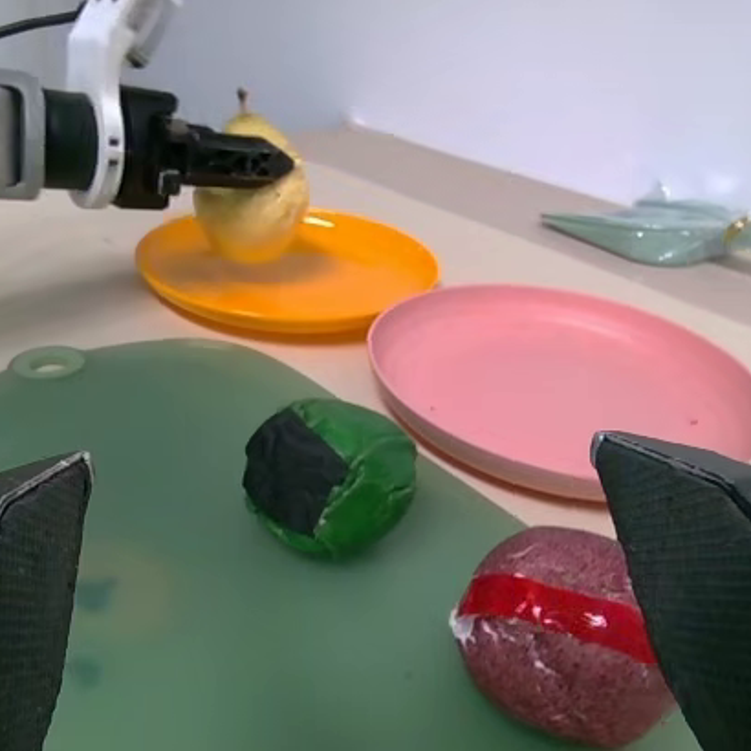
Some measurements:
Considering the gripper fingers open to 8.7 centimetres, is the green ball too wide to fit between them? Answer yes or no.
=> no
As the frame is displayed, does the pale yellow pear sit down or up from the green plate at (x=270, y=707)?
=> up
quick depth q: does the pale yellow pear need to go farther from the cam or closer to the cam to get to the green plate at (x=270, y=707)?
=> closer
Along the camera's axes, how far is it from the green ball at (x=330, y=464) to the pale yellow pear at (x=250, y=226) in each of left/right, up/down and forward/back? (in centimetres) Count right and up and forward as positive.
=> (-3.2, 13.1, 19.5)
